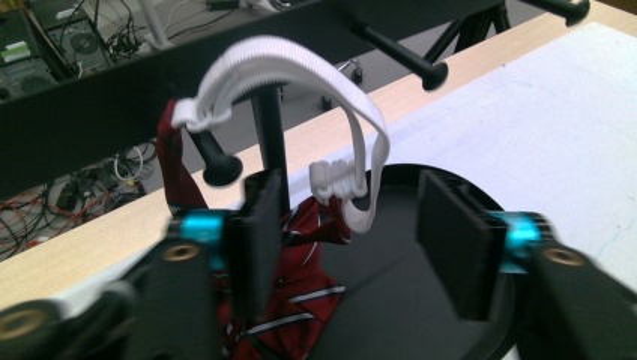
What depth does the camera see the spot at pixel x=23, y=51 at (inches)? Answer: Approx. 39.2 in
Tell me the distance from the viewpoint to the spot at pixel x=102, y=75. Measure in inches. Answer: Approx. 3.3 in
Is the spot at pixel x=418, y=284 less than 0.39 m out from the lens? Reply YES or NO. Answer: YES
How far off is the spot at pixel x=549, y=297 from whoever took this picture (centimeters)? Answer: Approx. 5.9 cm
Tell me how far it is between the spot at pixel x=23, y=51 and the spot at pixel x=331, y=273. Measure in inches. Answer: Approx. 50.1 in
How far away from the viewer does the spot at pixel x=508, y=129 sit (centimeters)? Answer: Approx. 33.7 cm
